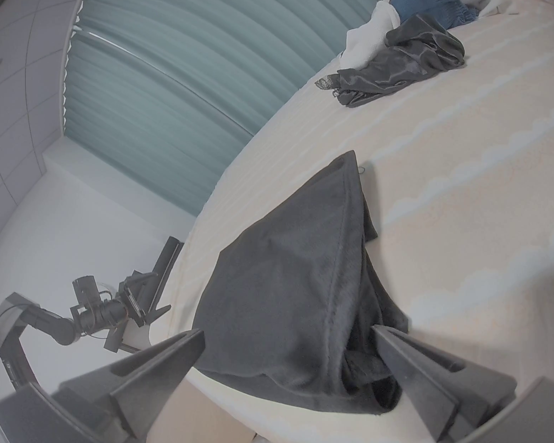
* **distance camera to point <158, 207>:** 236.5 centimetres.
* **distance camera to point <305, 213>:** 16.6 centimetres.
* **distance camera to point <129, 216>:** 211.5 centimetres.
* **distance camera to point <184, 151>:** 186.1 centimetres.
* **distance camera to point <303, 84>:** 129.5 centimetres.
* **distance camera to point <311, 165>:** 28.5 centimetres.
